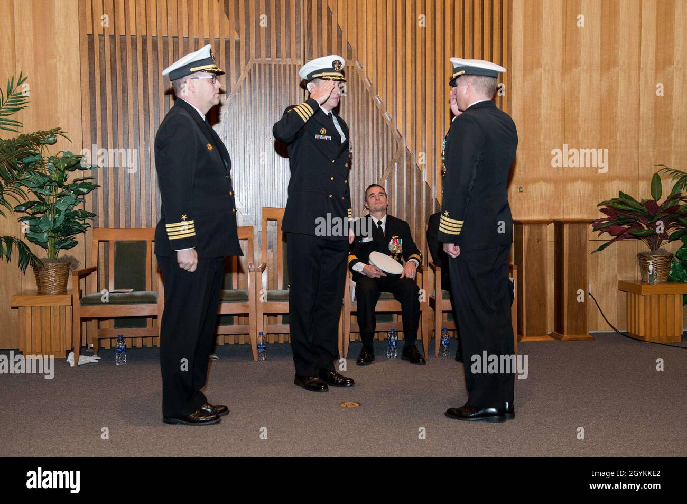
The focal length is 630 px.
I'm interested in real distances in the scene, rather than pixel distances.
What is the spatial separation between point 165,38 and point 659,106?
14.7 feet

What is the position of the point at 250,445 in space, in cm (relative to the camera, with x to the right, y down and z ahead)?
(-41, 86, 279)

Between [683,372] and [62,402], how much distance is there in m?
3.90

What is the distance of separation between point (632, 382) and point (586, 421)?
102 cm

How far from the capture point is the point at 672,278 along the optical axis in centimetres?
557

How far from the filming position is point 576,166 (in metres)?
5.80

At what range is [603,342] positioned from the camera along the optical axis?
17.5ft

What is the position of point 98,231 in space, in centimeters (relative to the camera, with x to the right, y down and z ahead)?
(-196, -16, 505)

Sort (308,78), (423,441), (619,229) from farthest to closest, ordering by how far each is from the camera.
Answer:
1. (619,229)
2. (308,78)
3. (423,441)

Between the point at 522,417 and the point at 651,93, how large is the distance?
399 centimetres

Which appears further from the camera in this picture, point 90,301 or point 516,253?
point 516,253

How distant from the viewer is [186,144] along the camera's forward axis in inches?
112

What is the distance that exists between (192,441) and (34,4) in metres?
4.07

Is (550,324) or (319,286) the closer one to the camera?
(319,286)

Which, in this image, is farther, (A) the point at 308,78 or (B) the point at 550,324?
(B) the point at 550,324

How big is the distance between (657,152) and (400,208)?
8.15 feet

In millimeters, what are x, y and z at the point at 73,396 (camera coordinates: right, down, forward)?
(-1574, 842, 3688)

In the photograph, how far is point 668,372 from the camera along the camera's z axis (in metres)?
4.23

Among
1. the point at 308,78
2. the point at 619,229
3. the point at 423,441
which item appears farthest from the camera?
the point at 619,229

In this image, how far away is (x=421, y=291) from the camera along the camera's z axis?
4910 mm

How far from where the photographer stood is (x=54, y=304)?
4758 millimetres

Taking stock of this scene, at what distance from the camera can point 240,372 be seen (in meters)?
4.35

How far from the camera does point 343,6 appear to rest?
18.0 ft
